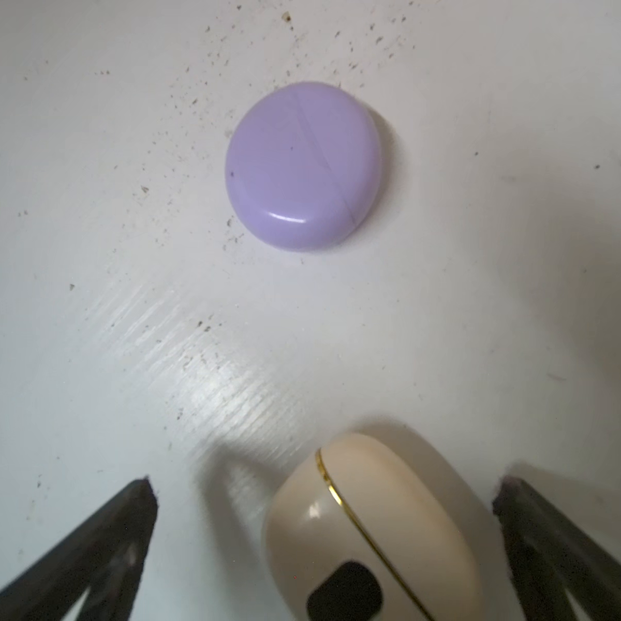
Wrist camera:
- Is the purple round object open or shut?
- Shut
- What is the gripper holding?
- The gripper isn't holding anything; a cream case with a gold line lies between its fingers.
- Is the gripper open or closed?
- Open
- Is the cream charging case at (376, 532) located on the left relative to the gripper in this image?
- No.
